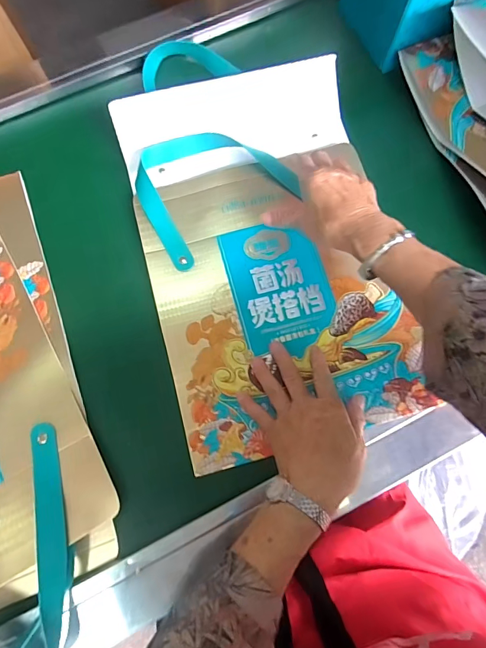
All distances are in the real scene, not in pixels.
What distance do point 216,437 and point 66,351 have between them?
0.197 meters

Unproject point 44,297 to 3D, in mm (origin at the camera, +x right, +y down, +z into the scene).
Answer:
(-238, -32, 452)

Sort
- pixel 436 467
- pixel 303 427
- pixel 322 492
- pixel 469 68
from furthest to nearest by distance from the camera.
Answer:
pixel 436 467 → pixel 469 68 → pixel 303 427 → pixel 322 492

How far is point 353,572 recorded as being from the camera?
44.7cm

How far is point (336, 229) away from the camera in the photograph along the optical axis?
365mm

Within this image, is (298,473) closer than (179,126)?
Yes

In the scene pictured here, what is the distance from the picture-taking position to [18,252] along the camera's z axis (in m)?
0.465

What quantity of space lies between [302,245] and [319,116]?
188mm

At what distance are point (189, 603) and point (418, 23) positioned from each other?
2.233ft

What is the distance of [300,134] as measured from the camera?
0.509 m

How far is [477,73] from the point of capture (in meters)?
0.471

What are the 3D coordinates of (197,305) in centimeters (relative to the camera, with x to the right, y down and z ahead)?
(-5.3, -2.1, 44.0)

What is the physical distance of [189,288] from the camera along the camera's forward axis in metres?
0.445

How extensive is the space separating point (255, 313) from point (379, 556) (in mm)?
323

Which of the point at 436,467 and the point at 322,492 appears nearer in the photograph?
the point at 322,492

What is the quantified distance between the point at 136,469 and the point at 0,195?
0.384 meters

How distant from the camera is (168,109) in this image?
1.588ft

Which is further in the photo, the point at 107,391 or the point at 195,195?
the point at 195,195

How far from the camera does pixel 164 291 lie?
442mm

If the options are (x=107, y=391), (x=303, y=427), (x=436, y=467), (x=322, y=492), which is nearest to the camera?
(x=322, y=492)

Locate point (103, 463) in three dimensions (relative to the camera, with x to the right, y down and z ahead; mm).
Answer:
(-145, 144, 392)

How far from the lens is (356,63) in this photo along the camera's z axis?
1.718 feet

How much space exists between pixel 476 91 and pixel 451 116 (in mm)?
42
